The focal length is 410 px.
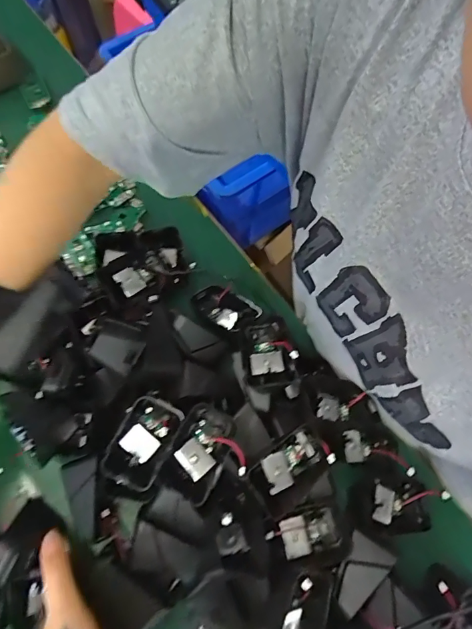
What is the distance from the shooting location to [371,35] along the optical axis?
19.4 centimetres

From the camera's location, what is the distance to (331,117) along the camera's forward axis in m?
0.239

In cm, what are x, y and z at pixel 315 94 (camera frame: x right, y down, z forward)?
(4.7, -13.1, 23.8)

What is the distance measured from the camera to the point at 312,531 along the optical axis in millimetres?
365

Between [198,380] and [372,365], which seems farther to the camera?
[198,380]

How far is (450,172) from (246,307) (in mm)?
272

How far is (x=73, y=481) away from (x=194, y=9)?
0.359 meters

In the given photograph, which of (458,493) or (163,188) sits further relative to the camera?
(458,493)

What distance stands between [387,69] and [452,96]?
38 mm

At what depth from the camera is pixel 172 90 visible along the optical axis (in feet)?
0.806

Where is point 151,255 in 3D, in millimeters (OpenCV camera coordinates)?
(-87, -61, 421)

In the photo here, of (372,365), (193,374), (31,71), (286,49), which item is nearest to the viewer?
(286,49)

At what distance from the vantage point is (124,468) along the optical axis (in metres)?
0.346

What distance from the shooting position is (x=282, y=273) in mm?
640

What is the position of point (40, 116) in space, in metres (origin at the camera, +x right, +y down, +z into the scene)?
(-0.249, -0.253, 0.507)

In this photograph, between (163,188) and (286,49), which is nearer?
(286,49)

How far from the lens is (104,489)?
0.349m

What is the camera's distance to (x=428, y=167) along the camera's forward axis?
0.651ft

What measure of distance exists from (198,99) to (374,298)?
17.0 cm

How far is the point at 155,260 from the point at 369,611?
350 millimetres

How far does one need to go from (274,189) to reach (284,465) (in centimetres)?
54.0

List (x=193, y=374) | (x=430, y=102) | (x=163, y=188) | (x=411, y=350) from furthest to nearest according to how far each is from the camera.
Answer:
(x=193, y=374)
(x=163, y=188)
(x=411, y=350)
(x=430, y=102)

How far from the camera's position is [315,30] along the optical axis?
205 mm
